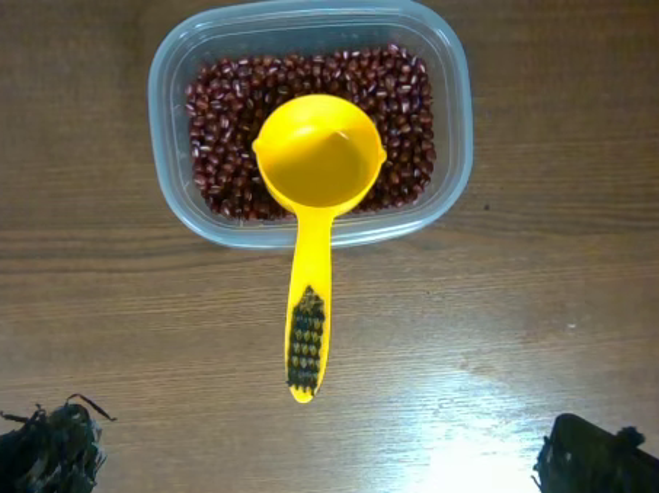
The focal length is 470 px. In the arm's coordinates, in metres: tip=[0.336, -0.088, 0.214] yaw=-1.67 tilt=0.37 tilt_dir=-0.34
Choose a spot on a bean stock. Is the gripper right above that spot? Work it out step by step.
Bean stock: at (229, 133)
Where the gripper would land: (302, 324)
Offset right in the picture ≈ -0.038 m
Offset up in the picture ≈ 0.094 m
Picture right, in the arm's axes = (cos(yaw), sin(yaw)) = (cos(-1.67), sin(-1.67)) = (-0.099, -0.995)
Picture up, in the arm's axes = (-sin(yaw), cos(yaw)) = (0.995, -0.099)
Move = offset right * picture right + offset up * picture up = -0.038 * (-0.099, -0.995) + 0.094 * (0.995, -0.099) = (0.097, 0.029) m
Goal = tip + move = (0.336, -0.088) + (0.097, 0.029) = (0.433, -0.059) m
Length of the move = sqrt(0.097^2 + 0.029^2) = 0.101 m
Lined up (within 0.02 m)? 0.101 >= 0.02, so no
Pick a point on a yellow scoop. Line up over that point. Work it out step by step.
Yellow scoop: at (317, 151)
Where the gripper would land: (302, 324)
Offset right in the picture ≈ 0.010 m
Offset up in the picture ≈ 0.081 m
Picture right, in the arm's axes = (cos(yaw), sin(yaw)) = (cos(-1.67), sin(-1.67)) = (-0.099, -0.995)
Picture up, in the arm's axes = (-sin(yaw), cos(yaw)) = (0.995, -0.099)
Move = offset right * picture right + offset up * picture up = 0.010 * (-0.099, -0.995) + 0.081 * (0.995, -0.099) = (0.080, -0.018) m
Goal = tip + move = (0.336, -0.088) + (0.080, -0.018) = (0.416, -0.106) m
Length of the move = sqrt(0.080^2 + (-0.018)^2) = 0.082 m
Already lined up (within 0.02 m)? 0.082 >= 0.02, so no
